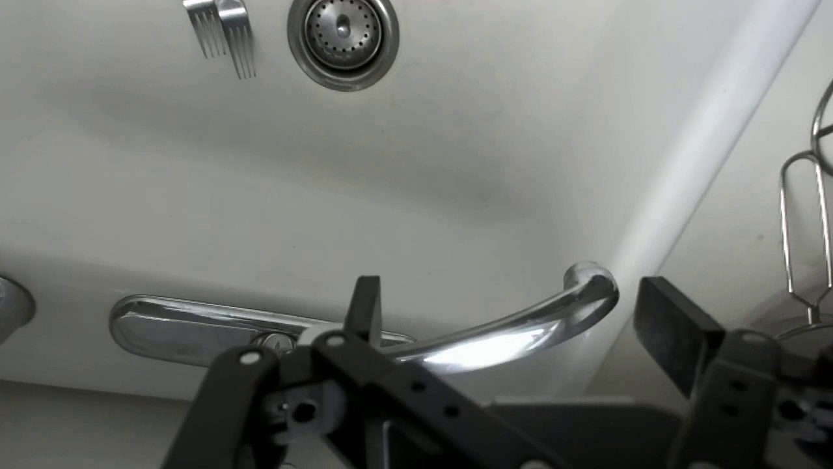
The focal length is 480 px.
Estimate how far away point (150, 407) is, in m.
0.426
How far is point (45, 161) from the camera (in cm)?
46.8
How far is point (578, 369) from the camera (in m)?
0.537
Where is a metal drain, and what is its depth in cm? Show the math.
Location: (342, 31)
Opposite edges: (290, 45), (397, 45)
Size in the image = 397 - 290 = 107 px
Actual size ≈ 11.2 cm
Distance = focal length · actual size / size in the image = 480 · 11.2 / 107 = 50.2 cm
